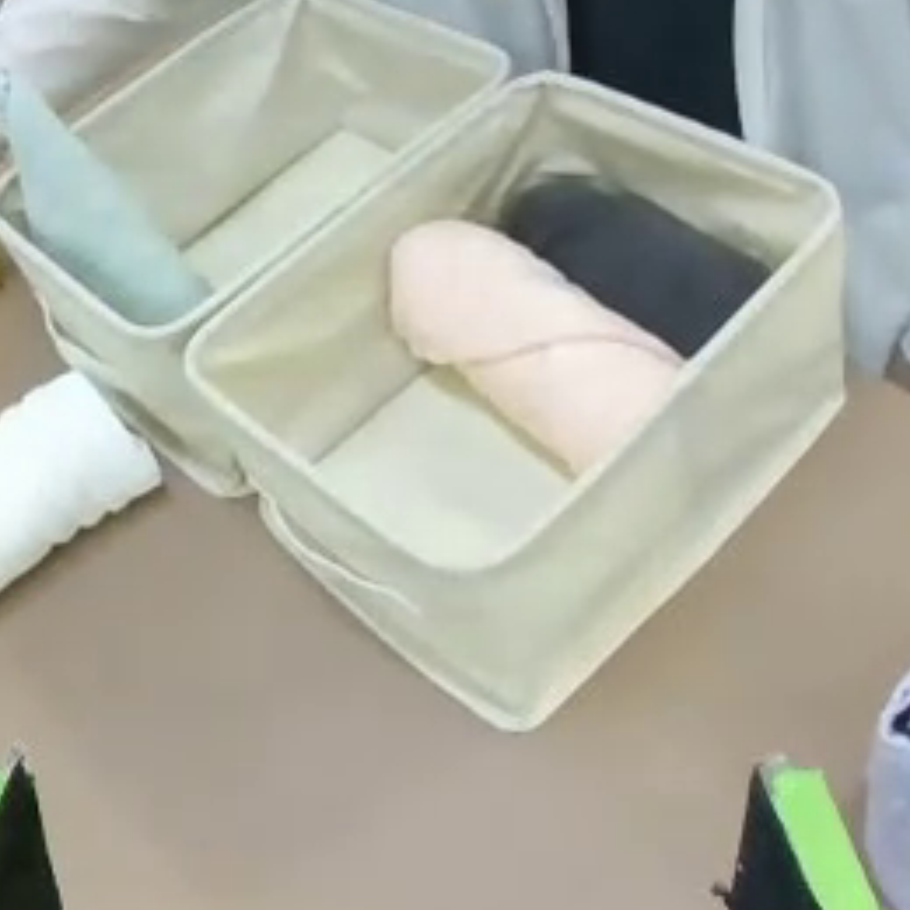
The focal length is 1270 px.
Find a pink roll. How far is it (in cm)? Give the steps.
Location: (568, 369)
Edges: (479, 389), (561, 280)
Size in the image = √((561 − 479)² + (389 − 280)²) = 136 px
Actual size ≈ 7.3 cm
Distance = focal length × actual size ÷ size in the image = 1270 × 7.3 ÷ 136 = 68.2 cm
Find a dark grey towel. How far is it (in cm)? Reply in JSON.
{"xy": [621, 246], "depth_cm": 68.9}
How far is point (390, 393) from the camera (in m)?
0.750
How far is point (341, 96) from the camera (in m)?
0.900
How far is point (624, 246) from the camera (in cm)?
68.8
